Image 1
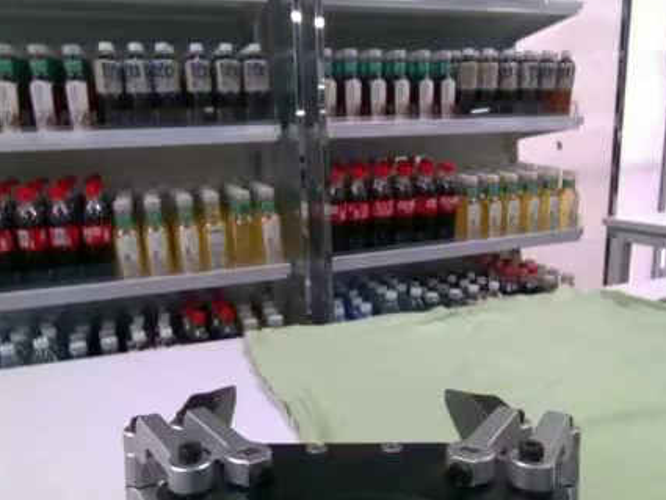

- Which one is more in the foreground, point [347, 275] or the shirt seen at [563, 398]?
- The shirt seen at [563, 398].
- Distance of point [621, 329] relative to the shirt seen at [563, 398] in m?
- Roughly 0.22 m.
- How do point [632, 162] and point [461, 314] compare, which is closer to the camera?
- Point [461, 314].
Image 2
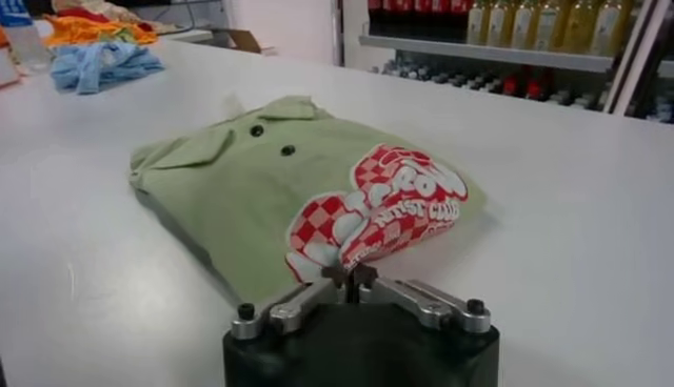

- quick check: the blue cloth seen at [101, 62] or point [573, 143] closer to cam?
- Point [573, 143].
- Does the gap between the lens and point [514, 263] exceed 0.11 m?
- Yes.
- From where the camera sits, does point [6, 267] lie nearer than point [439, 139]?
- Yes.
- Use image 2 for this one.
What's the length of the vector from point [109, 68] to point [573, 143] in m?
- Roughly 0.81 m.
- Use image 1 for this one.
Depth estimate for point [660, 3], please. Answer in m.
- Roughly 2.42 m.
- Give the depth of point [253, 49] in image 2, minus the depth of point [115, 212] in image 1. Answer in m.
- 1.59 m.
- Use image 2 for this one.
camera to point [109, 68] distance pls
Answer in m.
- Roughly 0.69 m.
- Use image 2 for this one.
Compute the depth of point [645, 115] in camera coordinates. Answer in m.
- Roughly 0.97 m.
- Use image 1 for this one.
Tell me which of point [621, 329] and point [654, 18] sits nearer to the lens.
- Point [621, 329].
